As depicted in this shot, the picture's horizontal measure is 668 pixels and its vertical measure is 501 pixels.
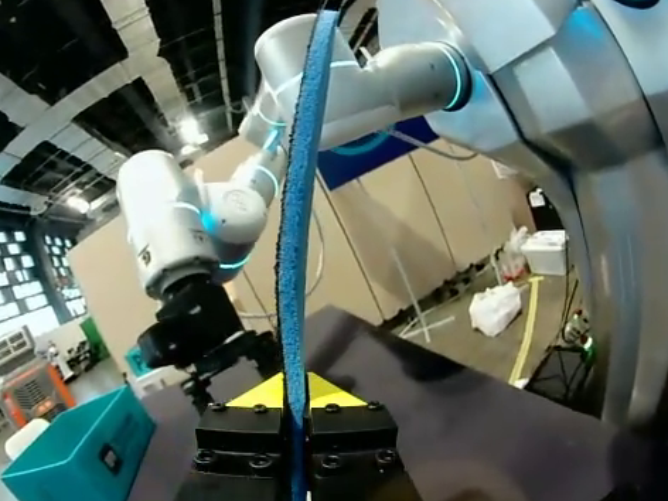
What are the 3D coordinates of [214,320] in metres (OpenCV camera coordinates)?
(-0.115, 0.068, 0.267)

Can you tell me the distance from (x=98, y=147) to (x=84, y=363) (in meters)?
5.091

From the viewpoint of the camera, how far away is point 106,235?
1998mm

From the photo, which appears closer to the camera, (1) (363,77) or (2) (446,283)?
(1) (363,77)

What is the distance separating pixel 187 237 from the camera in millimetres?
295

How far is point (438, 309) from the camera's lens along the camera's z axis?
7.585 ft

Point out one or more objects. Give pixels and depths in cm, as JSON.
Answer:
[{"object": "insole", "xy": [297, 239], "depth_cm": 8.2}]

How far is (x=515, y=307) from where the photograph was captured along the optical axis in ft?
5.248

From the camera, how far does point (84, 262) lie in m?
1.945

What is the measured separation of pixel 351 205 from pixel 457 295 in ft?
3.818

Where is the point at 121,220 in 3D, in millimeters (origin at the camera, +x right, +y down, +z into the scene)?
(-1753, -272, 2021)

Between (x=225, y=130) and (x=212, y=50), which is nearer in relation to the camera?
(x=212, y=50)

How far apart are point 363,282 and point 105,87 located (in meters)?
5.280

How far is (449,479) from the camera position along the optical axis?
0.232m

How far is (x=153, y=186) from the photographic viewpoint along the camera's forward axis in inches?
12.10

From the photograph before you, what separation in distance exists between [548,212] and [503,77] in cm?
216.0

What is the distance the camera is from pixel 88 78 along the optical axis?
3036 mm

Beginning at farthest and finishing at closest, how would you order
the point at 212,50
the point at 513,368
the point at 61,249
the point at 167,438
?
1. the point at 61,249
2. the point at 212,50
3. the point at 513,368
4. the point at 167,438
